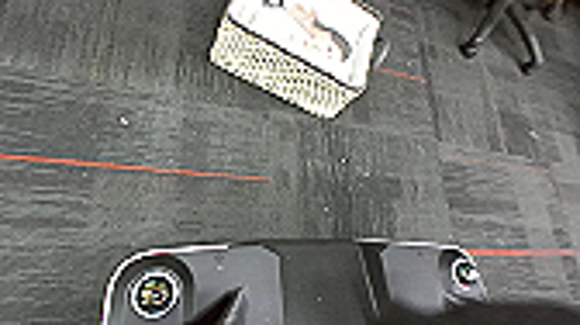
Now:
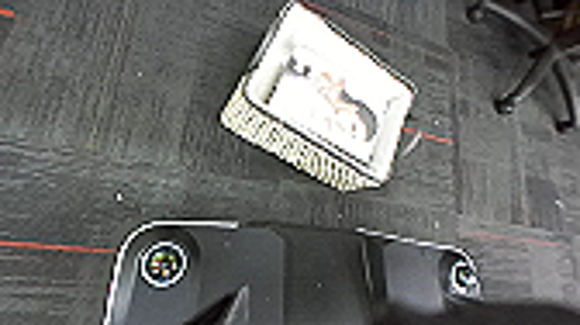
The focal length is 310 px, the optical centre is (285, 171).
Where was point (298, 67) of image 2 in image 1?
[273, 0]
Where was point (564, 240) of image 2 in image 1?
[543, 166]
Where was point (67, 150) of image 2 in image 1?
[73, 80]
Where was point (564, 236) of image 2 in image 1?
[543, 163]
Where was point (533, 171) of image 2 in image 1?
[504, 106]
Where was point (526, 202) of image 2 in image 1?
[502, 132]
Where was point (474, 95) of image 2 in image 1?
[441, 42]
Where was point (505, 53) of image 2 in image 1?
[464, 7]
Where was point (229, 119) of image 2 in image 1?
[218, 51]
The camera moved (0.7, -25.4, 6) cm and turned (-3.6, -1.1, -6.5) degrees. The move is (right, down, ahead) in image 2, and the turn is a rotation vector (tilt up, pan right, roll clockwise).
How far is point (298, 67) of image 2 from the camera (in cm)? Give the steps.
Match in image 1: (273, 0)
Lens distortion: small
Corrected for the turn = (273, 0) rotated by (3.6, 1.1, 6.5) degrees = (300, -26)
Parallax in y = -26 - 67 = -93 px
Pixels from centre = -26 - 171 = -197 px
Depth = (focal length * move down - pixels from centre * move ahead) / parallax = (310 * (-25.4) - (-197) * 6) / (-93) = (-7874 - (-1182)) / (-93) = -6692 / (-93) = 72.0 cm
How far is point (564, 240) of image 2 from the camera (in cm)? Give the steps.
Match in image 1: (543, 166)
Lens distortion: small
Corrected for the turn = (543, 166) rotated by (3.6, 1.1, 6.5) degrees = (553, 176)
Parallax in y = 176 - 240 = -64 px
Pixels from centre = 176 - 171 = 5 px
Depth = (focal length * move down - pixels from centre * move ahead) / parallax = (310 * (-25.4) - 5 * 6) / (-64) = (-7874 - 30) / (-64) = -7904 / (-64) = 123.5 cm
